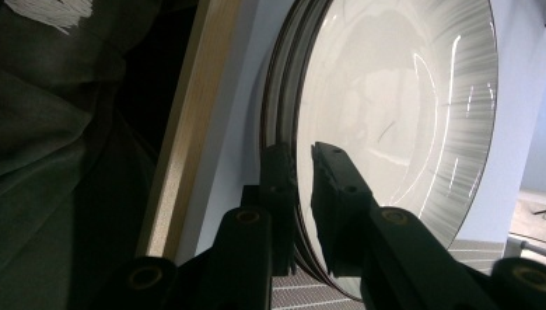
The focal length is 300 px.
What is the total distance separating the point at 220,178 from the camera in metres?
0.143

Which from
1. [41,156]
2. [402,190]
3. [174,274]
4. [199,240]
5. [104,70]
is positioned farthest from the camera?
[402,190]

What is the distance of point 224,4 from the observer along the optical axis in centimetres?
13.8

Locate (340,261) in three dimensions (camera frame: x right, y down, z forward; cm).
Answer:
(1.9, 2.9, 8.4)

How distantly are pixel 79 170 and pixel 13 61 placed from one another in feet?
0.229

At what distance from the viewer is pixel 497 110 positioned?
1.142 feet

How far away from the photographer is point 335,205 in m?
0.081

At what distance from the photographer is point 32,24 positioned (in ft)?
0.498

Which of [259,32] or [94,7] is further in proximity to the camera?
[94,7]

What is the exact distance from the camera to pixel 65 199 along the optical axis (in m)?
0.185

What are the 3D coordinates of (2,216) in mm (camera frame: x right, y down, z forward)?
(-142, 32, 159)

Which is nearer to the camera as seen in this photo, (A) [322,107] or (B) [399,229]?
(B) [399,229]

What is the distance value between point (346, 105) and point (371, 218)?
126mm

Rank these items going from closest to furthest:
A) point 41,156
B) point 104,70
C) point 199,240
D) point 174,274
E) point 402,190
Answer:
1. point 174,274
2. point 199,240
3. point 41,156
4. point 104,70
5. point 402,190

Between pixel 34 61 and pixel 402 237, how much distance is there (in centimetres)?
19.2

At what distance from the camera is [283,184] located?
3.30 inches

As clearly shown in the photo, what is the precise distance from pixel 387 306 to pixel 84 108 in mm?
200

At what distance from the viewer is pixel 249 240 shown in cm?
6.5

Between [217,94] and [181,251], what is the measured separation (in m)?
0.075

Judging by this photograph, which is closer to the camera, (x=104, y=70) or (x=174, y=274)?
(x=174, y=274)

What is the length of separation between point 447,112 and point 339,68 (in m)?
0.118

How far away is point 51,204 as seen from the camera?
17.8 centimetres

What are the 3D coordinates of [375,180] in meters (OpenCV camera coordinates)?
(0.074, 0.018, 0.218)
